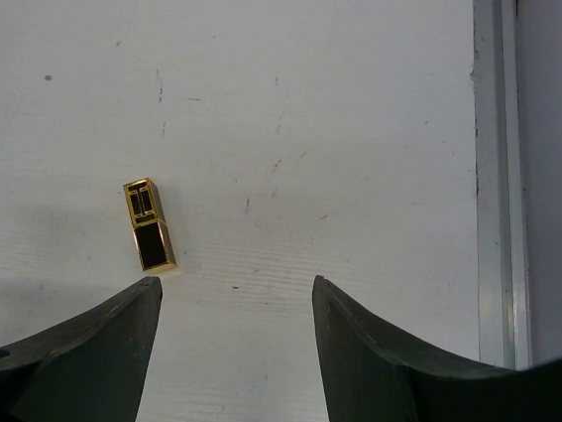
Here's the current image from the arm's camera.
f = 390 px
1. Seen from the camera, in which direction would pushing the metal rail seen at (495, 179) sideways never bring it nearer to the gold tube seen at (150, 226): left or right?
right
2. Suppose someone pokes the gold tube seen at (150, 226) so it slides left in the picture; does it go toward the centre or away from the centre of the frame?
away from the centre
